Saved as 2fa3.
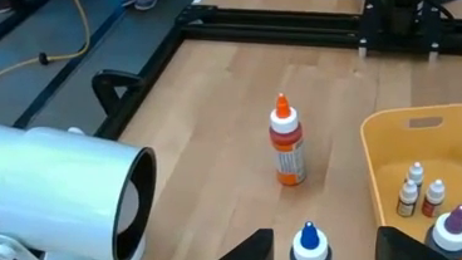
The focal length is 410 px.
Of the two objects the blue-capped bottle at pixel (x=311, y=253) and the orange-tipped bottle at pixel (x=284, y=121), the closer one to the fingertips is the blue-capped bottle.
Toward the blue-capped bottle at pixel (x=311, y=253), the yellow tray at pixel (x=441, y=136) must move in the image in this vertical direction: down.
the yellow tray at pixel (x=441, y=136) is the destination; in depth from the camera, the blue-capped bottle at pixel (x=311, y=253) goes farther
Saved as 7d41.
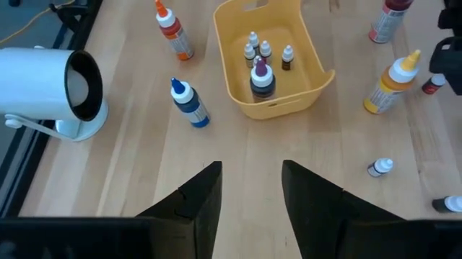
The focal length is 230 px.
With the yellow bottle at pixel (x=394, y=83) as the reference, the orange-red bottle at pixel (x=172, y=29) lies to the left in the picture.
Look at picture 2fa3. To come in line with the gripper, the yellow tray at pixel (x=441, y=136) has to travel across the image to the left.
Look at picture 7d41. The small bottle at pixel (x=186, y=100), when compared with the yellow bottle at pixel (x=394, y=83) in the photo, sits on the left.
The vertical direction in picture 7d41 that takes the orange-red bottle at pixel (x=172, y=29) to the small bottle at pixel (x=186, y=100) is down.
